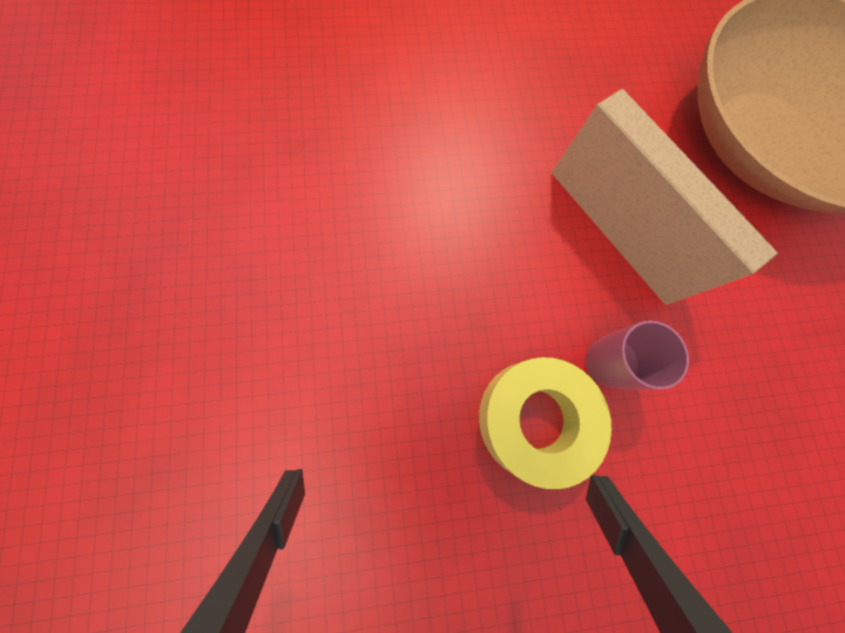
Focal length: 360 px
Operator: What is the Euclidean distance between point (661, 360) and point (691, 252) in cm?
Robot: 6 cm
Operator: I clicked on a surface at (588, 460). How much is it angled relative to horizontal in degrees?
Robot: 0 deg
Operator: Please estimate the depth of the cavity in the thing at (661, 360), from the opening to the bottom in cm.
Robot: 3 cm
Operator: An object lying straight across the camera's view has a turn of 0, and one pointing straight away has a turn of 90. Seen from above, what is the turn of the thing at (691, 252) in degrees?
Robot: 54 deg
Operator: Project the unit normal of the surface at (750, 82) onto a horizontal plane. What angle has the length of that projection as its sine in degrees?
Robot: 32 deg
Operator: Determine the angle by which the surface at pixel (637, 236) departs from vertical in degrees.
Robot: 0 deg
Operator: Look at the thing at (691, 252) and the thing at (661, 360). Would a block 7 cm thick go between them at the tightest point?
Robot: no
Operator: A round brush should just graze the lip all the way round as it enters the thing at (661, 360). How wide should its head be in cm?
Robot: 3 cm
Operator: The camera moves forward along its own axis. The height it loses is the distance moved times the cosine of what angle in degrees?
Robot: 14 deg
